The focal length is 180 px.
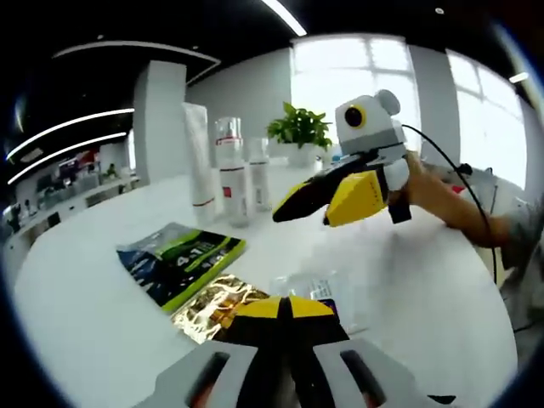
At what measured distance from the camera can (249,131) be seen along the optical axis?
2539mm

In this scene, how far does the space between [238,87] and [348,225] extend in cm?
305.3

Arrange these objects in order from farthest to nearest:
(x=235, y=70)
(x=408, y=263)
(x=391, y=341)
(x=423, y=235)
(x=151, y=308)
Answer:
1. (x=235, y=70)
2. (x=423, y=235)
3. (x=408, y=263)
4. (x=151, y=308)
5. (x=391, y=341)

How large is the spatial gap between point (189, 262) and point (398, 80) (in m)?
2.695

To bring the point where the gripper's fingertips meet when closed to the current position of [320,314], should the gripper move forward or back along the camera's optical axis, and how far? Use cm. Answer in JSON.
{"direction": "back", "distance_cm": 4.6}

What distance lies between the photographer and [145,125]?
1715mm

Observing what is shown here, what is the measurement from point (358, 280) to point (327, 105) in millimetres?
2439

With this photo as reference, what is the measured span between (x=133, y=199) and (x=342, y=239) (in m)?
0.667

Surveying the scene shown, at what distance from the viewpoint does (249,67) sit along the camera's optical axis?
2146 mm

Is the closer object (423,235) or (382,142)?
(382,142)

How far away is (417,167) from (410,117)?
2.327m

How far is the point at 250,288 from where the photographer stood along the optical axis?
0.453ft

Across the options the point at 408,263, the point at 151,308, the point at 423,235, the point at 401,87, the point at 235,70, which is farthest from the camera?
the point at 235,70

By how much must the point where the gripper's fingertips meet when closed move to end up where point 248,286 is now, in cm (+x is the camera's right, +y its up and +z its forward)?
(-2.4, -1.0, 1.6)

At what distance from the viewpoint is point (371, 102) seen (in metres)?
0.149

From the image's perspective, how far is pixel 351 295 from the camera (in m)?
0.126

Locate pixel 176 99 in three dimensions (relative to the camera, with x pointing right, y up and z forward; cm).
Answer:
(-160.4, 176.9, 199.5)

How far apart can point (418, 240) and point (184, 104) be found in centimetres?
37.1

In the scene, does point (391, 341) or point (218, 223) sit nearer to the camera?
point (391, 341)

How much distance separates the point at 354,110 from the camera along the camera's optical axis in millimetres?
162

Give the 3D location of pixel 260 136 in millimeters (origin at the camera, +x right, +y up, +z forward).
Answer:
(-305, 1162, 2503)

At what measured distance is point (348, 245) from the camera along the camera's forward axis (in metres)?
0.197

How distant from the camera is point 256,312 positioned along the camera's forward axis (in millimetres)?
83

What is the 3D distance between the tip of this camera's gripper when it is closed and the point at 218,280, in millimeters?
58

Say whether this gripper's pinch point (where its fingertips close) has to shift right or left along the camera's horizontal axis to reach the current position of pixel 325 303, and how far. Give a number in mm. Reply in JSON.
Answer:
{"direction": "right", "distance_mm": 36}

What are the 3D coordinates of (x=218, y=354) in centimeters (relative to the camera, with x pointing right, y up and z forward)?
(-2.3, -5.1, 4.8)

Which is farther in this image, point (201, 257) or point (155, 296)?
point (201, 257)
